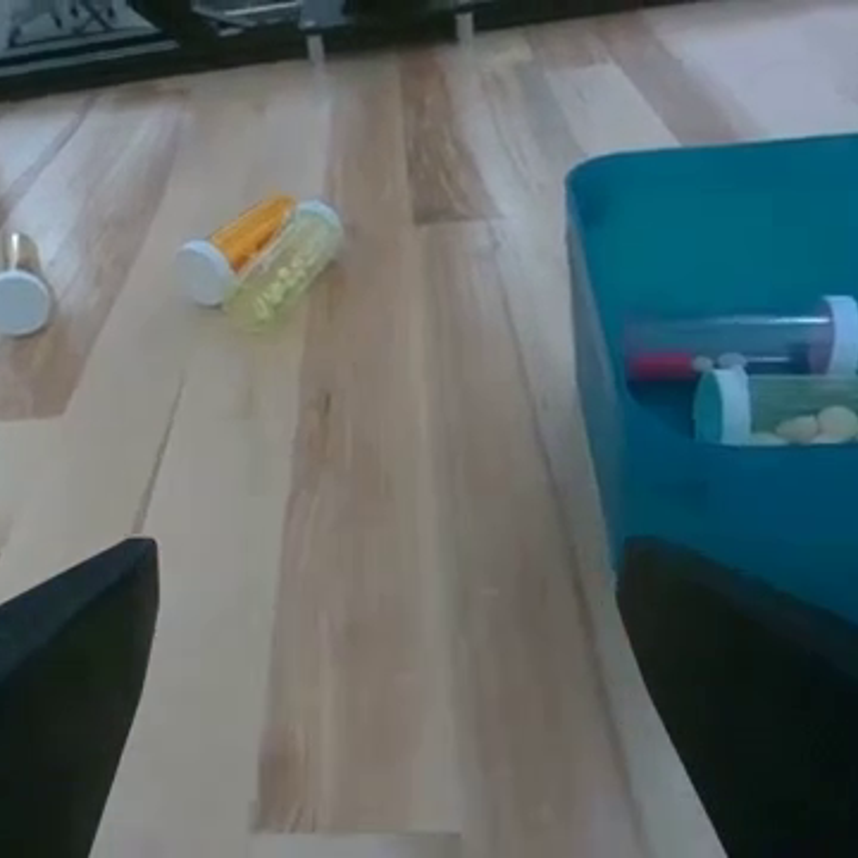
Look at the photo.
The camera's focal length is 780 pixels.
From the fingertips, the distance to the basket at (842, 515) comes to 4 inches.
